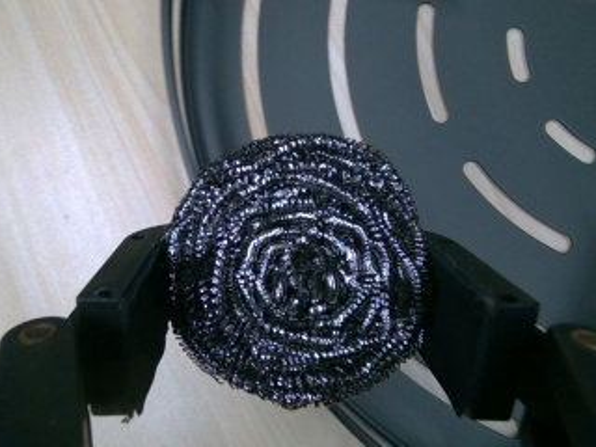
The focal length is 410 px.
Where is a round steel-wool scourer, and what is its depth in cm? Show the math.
Pixel: (297, 254)
Edges: (288, 137), (307, 405)
Size in pixels = √((307 - 288)² + (405 - 137)²) = 269 px
Physical size ≈ 4.6 cm
Distance from the camera = focal length · physical size / size in pixels = 410 · 4.6 / 269 = 7.0 cm
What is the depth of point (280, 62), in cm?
18.7
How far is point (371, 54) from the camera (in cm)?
18.5
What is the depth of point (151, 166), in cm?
18.7
